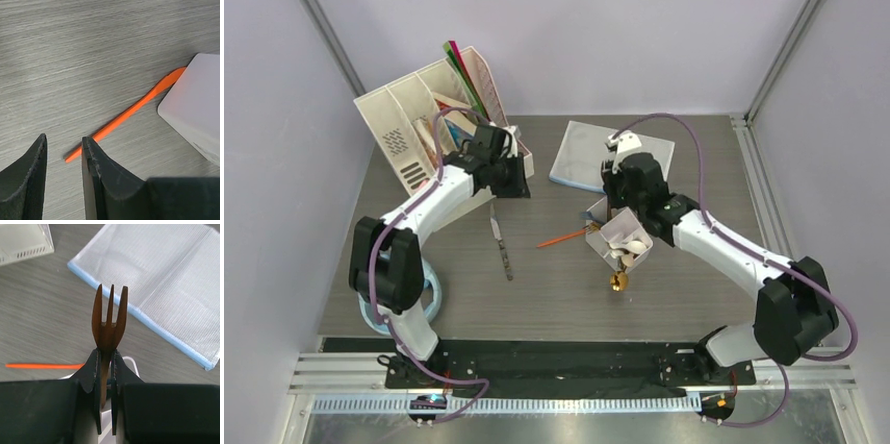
the point at (125,93) range from camera (cm): 29.9
depth reading for the orange utensil at (127,113) (cm): 30.3
the point at (194,21) vs the point at (96,0) nearer: point at (96,0)
the point at (147,25) distance from viewpoint (cm): 28.8
the point at (17,18) or the point at (93,102) in front: point at (17,18)
the point at (188,77) z-depth (cm): 31.5
